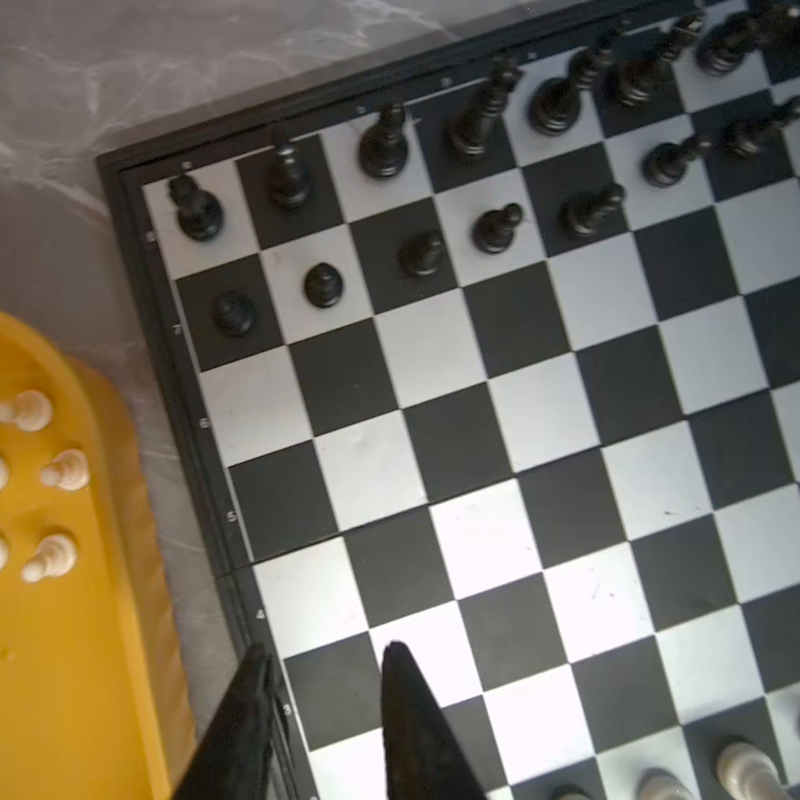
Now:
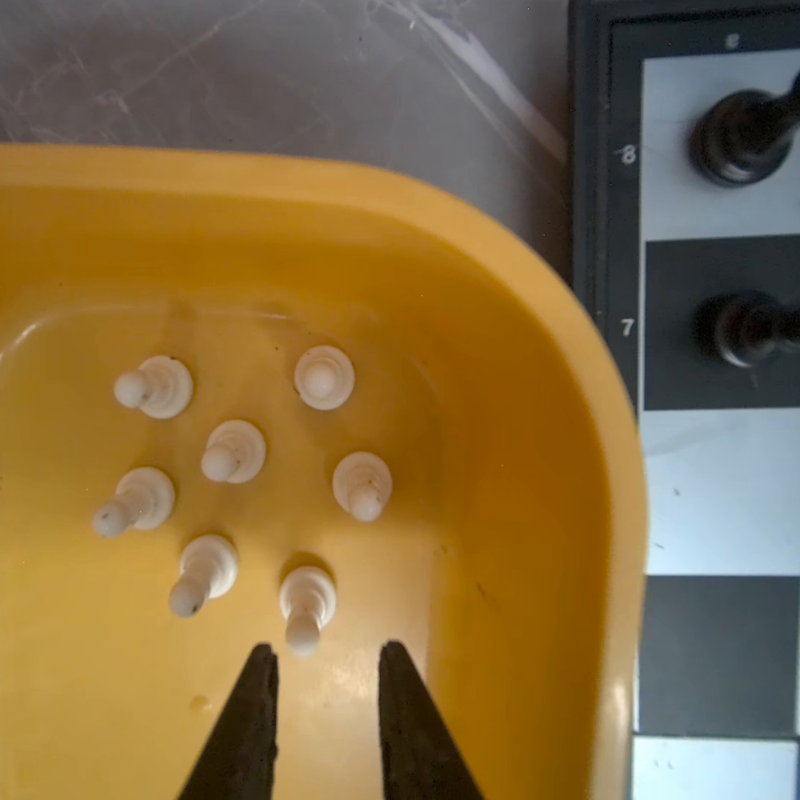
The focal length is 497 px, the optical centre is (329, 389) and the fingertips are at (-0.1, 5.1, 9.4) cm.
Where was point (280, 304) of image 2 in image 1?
out of view
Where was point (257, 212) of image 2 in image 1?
out of view
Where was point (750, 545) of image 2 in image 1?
[278, 431]
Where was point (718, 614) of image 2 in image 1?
[276, 477]
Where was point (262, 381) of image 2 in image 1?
out of view
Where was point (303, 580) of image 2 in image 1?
[48, 543]
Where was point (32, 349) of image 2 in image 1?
out of view
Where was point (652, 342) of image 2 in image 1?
[195, 333]
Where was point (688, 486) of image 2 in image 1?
[235, 408]
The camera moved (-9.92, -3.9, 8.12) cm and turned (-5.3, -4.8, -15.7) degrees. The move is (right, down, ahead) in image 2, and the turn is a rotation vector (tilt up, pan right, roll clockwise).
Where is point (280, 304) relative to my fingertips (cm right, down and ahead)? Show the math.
Same point in image 1: out of view, so can't triangulate
Estimated depth: about 13.0 cm
Right of the camera = (x - centre x) * depth / focal length = (280 - 329) * 13.0 / 497 = -1.3 cm
Down from the camera = (y - centre y) * depth / focal length = (304 - 389) * 13.0 / 497 = -2.2 cm
From the fingertips = (right, down, depth) - fingertips = (-1.3, -2.2, 13.0) - (-0.1, 5.1, 9.4) = (-1.2, -7.3, 3.6) cm
Between the fingers? no
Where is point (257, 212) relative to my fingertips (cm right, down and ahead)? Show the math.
Same point in image 1: out of view, so can't triangulate
Estimated depth: about 7.5 cm
Right of the camera: about -1.1 cm
Down from the camera: about -2.5 cm
From the fingertips = (right, down, depth) - fingertips = (-1.1, -2.5, 7.5) - (-0.1, 5.1, 9.4) = (-1.0, -7.6, -1.9) cm
Between the fingers? no
